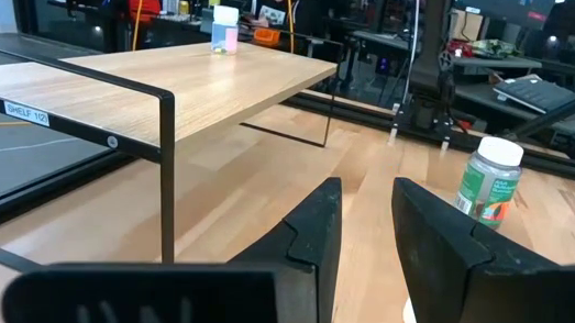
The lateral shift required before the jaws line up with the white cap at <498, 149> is 19.9 cm right.
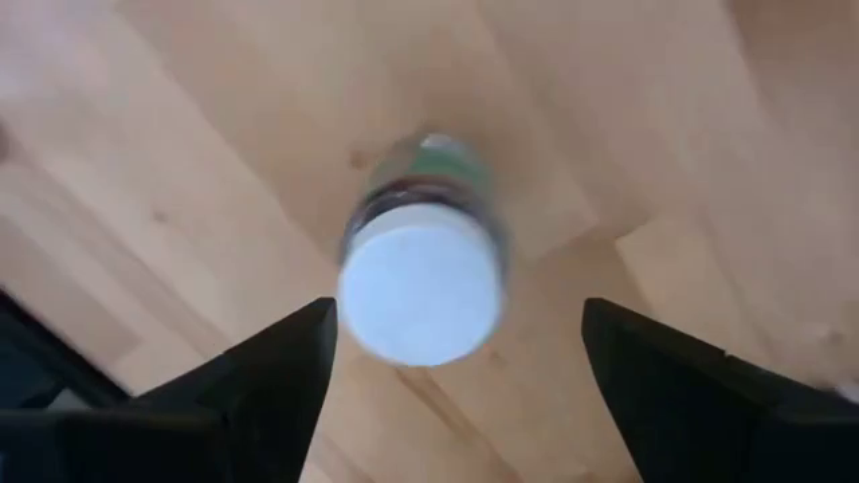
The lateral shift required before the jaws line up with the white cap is 1.3 cm left.
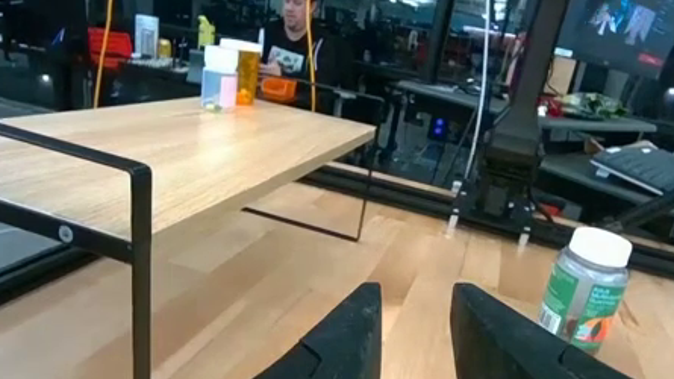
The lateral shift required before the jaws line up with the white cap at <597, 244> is 20.0 cm right.
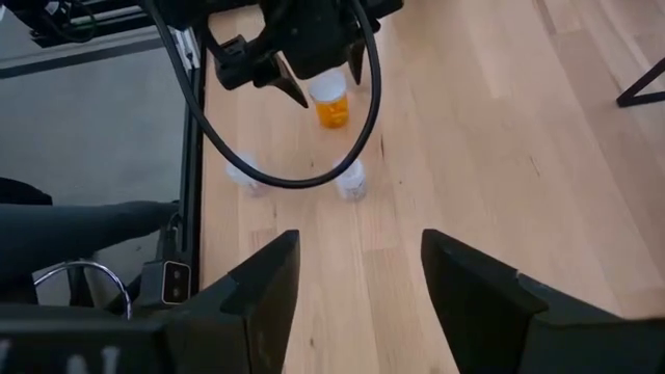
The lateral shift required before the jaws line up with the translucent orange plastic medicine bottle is 1.9 cm left.
